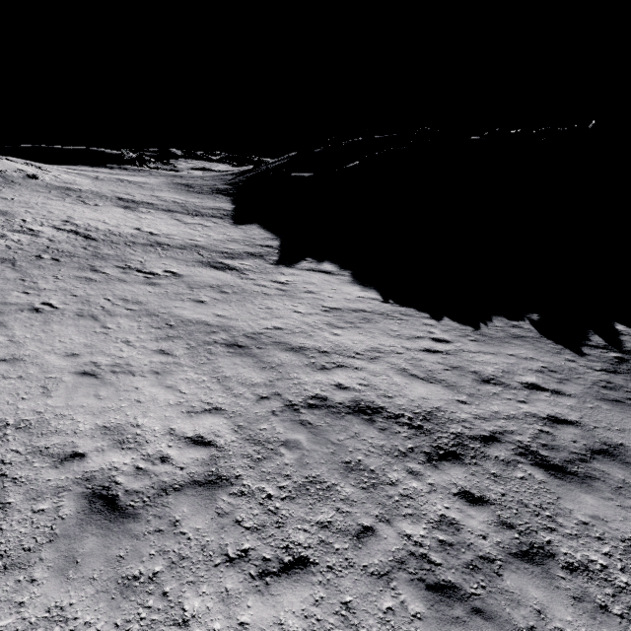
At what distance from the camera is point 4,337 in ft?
31.3

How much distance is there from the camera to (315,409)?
838 cm

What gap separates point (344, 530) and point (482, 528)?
2.54 metres

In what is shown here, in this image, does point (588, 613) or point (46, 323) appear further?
point (46, 323)

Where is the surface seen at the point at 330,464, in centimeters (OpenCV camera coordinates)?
(33, 325, 686)

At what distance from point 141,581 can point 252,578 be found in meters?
1.62

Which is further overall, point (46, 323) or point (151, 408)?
point (46, 323)

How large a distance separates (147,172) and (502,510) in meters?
93.4

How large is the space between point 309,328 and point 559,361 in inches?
356

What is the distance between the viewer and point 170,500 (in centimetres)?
579

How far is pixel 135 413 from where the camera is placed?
7.60 m

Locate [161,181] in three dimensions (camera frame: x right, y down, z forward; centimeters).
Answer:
(-2795, -2420, 5716)

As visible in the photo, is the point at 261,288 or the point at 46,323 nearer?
the point at 46,323

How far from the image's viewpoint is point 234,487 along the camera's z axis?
6.19 metres

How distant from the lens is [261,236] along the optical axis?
28.4 meters

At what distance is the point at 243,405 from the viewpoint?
8.33m

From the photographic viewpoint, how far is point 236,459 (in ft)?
22.3

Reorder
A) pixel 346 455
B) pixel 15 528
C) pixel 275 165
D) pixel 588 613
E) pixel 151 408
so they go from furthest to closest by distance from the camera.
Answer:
1. pixel 275 165
2. pixel 151 408
3. pixel 346 455
4. pixel 15 528
5. pixel 588 613

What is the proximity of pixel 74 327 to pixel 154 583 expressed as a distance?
29.6 feet

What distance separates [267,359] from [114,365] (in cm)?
442

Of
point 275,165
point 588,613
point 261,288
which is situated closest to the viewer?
point 588,613

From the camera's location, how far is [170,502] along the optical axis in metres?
5.75

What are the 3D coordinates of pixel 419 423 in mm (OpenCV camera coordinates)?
(2694, 2796, 8172)
